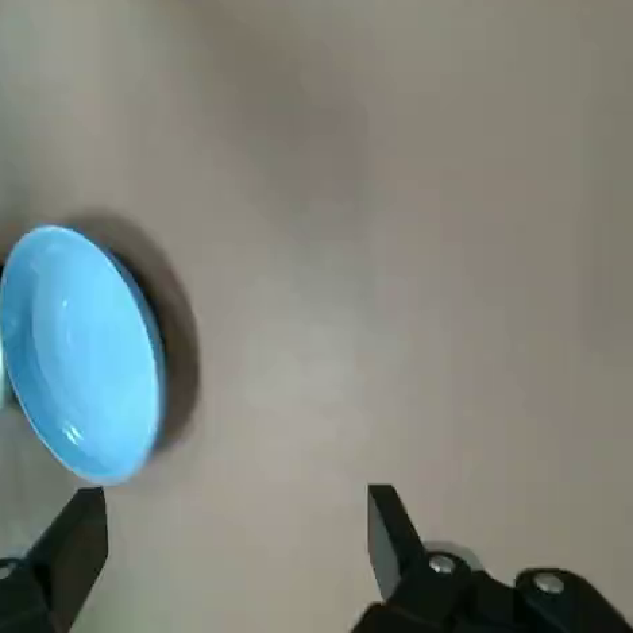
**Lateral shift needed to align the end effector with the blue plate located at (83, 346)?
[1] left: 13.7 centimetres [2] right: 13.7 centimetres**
[1]

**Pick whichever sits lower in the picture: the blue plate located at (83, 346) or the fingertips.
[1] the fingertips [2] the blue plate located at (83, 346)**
[1]

